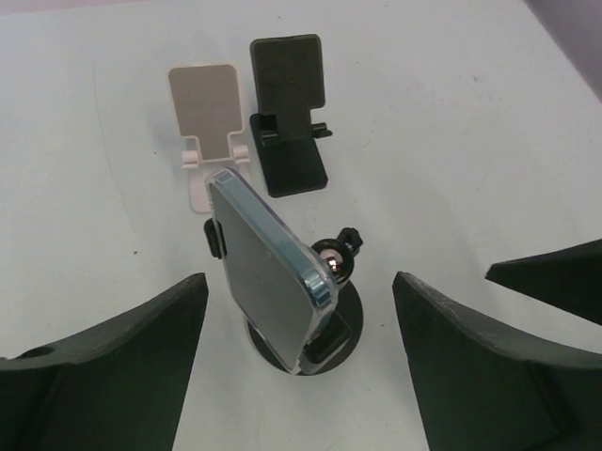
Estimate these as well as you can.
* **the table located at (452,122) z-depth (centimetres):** 48.0
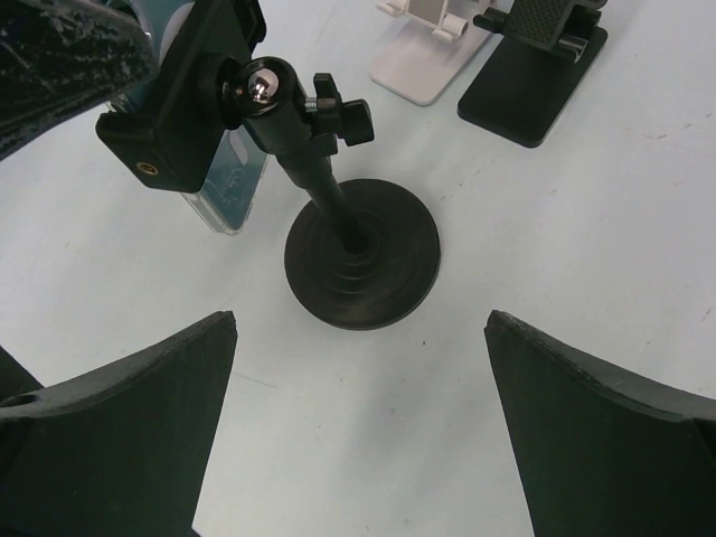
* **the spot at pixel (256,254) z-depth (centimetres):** 33.7
